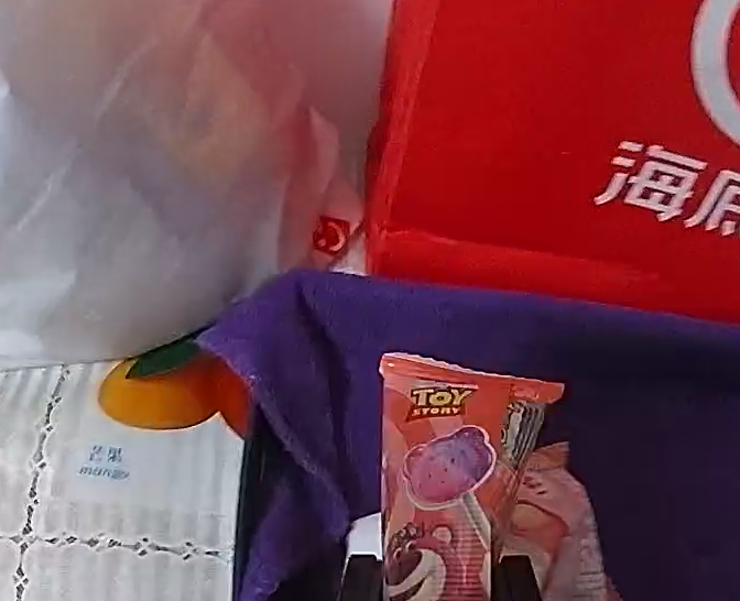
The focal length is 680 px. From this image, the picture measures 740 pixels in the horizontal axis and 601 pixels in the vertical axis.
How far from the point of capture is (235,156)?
0.642 ft

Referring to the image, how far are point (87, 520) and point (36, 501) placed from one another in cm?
2.0

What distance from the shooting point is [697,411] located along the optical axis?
244mm

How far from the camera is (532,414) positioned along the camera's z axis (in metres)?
0.12

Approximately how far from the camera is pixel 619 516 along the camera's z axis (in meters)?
0.21

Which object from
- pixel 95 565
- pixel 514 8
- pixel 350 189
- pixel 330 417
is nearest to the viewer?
pixel 514 8

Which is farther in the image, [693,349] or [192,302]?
[693,349]

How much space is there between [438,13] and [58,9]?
90mm

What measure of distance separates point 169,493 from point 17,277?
8.3cm

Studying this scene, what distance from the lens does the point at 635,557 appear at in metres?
0.20

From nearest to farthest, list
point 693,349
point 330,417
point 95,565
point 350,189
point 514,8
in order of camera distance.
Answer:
1. point 514,8
2. point 95,565
3. point 330,417
4. point 693,349
5. point 350,189

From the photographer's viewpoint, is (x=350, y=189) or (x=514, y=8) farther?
(x=350, y=189)

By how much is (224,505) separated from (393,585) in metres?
0.12

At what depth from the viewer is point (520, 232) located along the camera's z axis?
0.22 m

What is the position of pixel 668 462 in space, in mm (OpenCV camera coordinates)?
(111, 59, 230)

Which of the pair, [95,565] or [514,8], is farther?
[95,565]

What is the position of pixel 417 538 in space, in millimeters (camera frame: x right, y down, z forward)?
(7, 38, 105)

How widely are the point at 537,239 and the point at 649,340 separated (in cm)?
6.0

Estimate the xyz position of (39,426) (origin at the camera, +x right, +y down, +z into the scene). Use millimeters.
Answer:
(-115, 39, 210)

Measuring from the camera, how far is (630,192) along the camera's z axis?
0.660 ft

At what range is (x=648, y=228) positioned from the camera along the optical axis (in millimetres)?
212

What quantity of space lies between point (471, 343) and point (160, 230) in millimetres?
112

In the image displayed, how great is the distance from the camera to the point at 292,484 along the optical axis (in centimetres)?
18.7
